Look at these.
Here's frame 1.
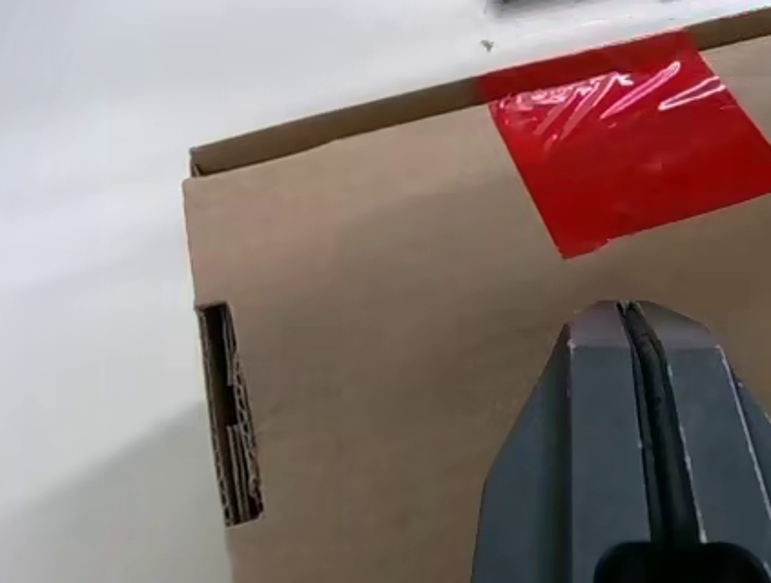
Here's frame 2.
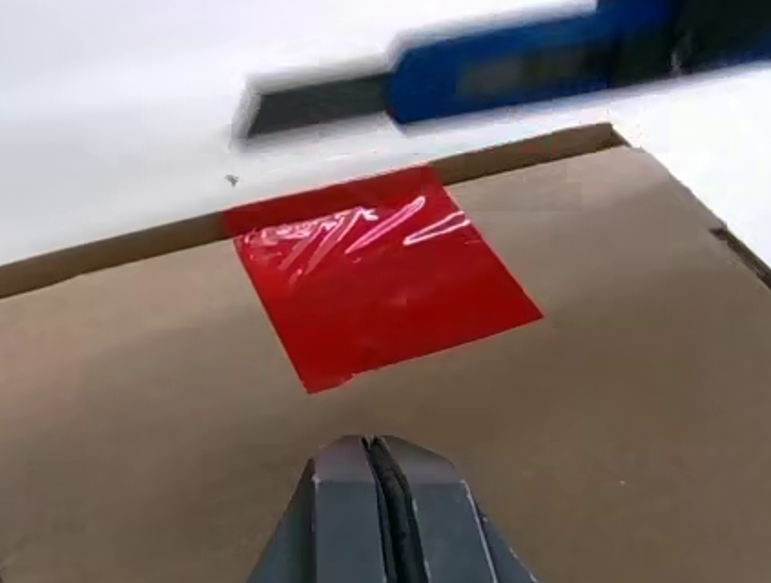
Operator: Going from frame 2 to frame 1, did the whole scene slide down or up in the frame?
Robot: up
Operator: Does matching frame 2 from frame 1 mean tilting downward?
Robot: no
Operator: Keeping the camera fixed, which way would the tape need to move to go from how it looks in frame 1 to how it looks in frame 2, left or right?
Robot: left
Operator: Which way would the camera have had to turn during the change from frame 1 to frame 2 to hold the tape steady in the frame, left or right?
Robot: left
